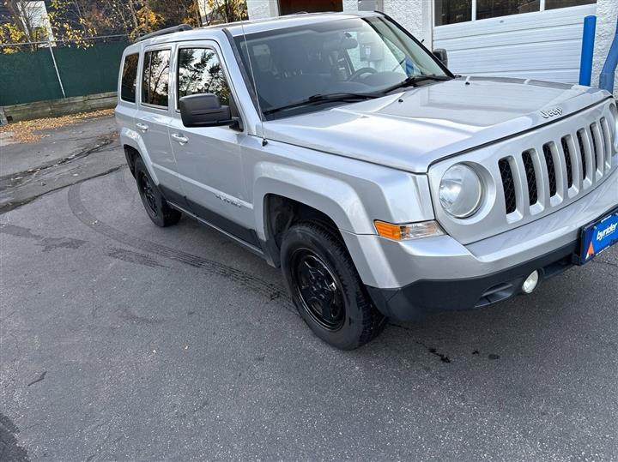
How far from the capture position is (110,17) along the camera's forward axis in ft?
63.0

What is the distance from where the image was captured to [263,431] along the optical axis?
2.55 metres

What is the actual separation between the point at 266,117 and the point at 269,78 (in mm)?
322

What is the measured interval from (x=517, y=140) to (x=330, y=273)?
121cm

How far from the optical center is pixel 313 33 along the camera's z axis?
11.8 ft

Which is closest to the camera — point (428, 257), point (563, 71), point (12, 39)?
point (428, 257)

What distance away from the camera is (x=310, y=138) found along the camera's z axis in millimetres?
2727

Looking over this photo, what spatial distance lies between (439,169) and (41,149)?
1187cm

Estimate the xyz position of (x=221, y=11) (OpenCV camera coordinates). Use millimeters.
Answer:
(-2734, -6895, 15547)

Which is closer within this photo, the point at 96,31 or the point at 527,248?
the point at 527,248

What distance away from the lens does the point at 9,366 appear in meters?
3.41

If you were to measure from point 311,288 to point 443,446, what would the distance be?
1.21 meters

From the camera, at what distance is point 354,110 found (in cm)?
300

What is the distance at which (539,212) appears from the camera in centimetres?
246

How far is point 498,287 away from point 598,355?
948 mm

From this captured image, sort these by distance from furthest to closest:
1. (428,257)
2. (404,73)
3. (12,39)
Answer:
(12,39)
(404,73)
(428,257)

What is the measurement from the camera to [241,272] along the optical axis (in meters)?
4.37

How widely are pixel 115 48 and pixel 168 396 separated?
17.9 meters

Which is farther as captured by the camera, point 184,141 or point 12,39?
point 12,39

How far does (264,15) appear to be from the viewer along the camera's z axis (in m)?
12.1

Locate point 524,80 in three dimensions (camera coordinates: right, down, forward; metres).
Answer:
(1.53, -1.07, 3.51)

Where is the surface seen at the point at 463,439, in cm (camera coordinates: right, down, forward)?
(73, 98, 233)

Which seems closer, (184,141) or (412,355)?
(412,355)
